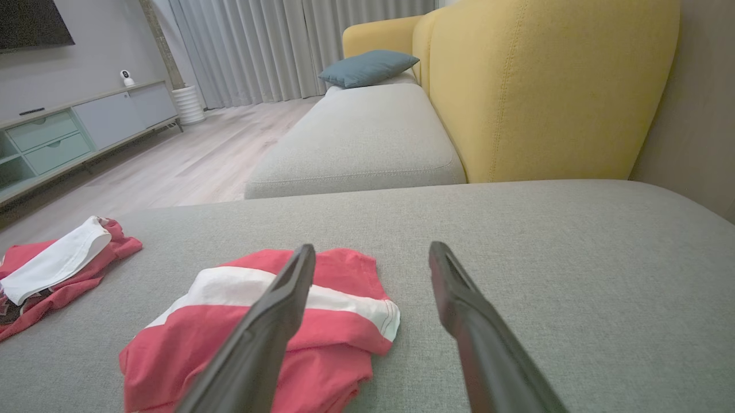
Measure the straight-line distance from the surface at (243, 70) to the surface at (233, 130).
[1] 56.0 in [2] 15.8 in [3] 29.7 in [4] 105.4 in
1
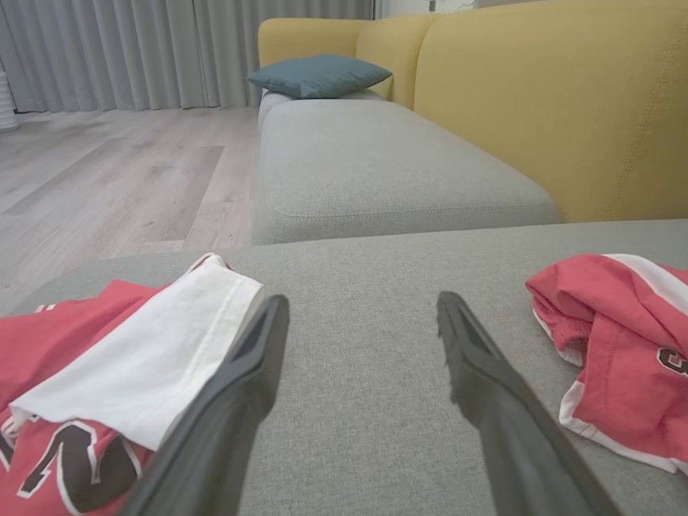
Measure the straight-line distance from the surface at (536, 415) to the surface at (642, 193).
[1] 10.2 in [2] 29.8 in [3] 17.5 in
2
